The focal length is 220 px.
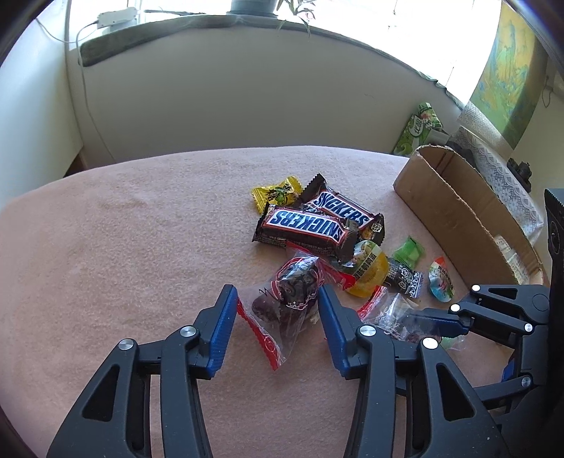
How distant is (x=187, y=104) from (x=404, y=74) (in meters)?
0.73

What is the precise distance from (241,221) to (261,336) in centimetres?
9.6

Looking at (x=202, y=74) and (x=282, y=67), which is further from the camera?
(x=282, y=67)

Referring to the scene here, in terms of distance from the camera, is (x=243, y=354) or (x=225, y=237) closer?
(x=243, y=354)

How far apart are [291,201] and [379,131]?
2.490 ft

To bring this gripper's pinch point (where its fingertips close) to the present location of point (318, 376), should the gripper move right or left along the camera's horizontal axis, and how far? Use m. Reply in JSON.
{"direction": "right", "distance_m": 0.025}

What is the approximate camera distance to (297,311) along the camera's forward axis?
0.11m

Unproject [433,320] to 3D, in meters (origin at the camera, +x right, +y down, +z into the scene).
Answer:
(0.096, 0.053, 0.100)

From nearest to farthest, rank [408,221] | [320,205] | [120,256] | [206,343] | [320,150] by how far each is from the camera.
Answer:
[206,343] < [120,256] < [320,205] < [408,221] < [320,150]

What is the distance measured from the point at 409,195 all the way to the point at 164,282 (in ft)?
0.85

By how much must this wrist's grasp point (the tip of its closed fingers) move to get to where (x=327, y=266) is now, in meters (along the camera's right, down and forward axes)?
(0.032, -0.014, 0.004)

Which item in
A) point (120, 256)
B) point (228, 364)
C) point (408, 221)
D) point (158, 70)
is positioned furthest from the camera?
point (158, 70)

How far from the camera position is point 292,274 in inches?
4.59

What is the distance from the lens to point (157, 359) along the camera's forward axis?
6.1 cm

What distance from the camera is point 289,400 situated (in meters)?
0.10

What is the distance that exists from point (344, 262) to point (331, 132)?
26.46 inches

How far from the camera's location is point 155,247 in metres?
0.14

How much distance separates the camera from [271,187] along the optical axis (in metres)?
0.19

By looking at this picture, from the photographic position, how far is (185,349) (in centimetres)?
6.5

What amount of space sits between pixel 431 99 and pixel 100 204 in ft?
3.56

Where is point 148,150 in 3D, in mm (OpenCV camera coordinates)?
(-383, -247, 527)

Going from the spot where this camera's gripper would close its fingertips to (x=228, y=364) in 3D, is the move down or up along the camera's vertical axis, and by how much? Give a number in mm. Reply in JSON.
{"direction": "down", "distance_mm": 42}

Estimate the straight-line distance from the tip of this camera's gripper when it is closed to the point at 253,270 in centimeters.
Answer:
2.8

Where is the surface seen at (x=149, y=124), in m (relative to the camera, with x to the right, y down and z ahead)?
(-0.356, -0.302, 0.466)

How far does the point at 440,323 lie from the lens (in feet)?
0.32

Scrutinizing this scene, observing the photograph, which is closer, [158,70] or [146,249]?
[146,249]

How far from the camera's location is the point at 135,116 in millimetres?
429
